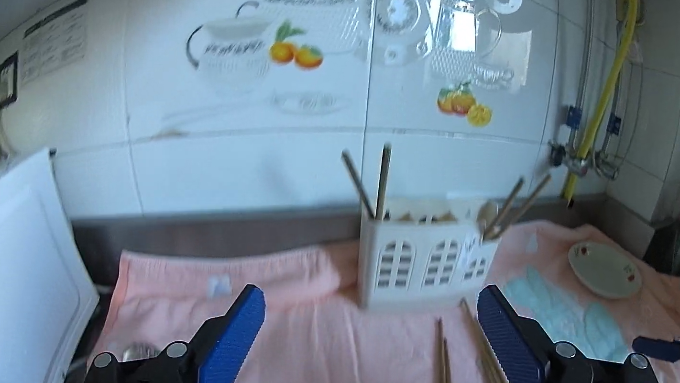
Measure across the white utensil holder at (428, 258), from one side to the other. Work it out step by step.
Physical size ~ 14.0 cm
Opposite edges: (428, 199), (428, 301)
Size in the image = 301 - 199 = 102 px
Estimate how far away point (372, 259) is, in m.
0.347
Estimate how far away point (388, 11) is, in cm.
31.1
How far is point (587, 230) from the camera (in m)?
0.537
